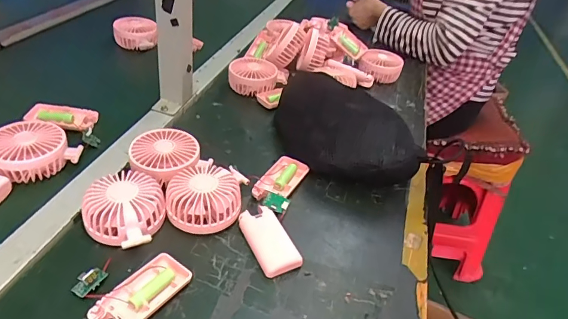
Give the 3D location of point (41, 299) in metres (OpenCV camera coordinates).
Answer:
(-0.230, 0.133, 0.395)

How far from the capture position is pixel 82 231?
1.504 feet

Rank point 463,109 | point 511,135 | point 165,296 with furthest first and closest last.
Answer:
point 511,135 > point 463,109 > point 165,296

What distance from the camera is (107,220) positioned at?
1.449 ft

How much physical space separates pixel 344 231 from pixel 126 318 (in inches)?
10.22

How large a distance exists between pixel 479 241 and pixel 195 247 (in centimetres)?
109.4

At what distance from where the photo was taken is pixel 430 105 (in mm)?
1061

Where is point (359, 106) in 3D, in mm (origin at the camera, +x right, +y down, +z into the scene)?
(108, -77, 596)

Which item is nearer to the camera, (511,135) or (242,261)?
(242,261)

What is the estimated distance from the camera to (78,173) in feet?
1.761

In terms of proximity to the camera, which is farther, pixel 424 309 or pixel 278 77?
pixel 278 77

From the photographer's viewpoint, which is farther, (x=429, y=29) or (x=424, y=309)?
(x=429, y=29)

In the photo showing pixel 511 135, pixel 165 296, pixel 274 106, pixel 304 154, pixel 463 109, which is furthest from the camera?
pixel 511 135

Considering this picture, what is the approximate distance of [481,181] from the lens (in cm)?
115.8

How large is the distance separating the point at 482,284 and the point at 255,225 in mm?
1143

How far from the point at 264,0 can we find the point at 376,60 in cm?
64.7

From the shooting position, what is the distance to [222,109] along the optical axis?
2.275ft

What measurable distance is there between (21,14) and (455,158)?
3.750ft

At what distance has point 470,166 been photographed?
1.128m

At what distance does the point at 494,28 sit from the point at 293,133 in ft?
2.091

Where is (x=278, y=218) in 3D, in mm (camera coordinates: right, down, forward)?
(-7, 71, 501)

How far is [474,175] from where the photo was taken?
1.147m

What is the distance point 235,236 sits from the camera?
0.485 metres
